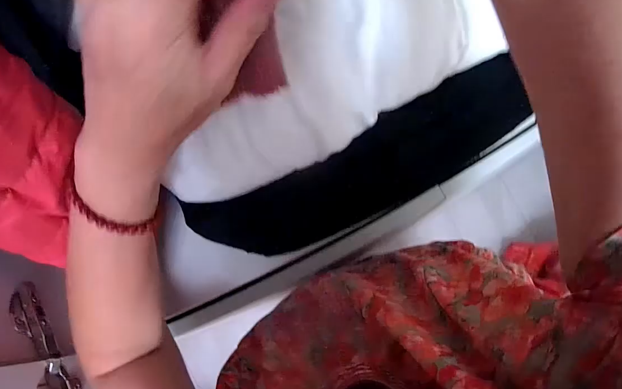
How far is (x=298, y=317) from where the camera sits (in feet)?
0.979

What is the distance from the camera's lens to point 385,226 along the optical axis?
0.388 m

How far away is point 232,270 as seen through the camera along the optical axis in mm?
336

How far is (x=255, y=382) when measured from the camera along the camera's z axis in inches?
9.58

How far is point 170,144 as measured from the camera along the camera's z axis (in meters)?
0.155

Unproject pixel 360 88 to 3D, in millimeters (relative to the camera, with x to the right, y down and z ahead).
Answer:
(39, -82, 256)

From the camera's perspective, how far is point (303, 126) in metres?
0.258

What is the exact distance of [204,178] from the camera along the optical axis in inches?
10.80

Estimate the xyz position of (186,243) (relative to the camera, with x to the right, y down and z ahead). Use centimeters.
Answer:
(-12.7, 5.2, 33.6)

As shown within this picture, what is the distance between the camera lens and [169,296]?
0.349 meters

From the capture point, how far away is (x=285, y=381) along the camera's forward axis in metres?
0.238

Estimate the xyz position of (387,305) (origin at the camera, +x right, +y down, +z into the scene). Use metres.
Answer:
(0.052, 0.077, 0.225)
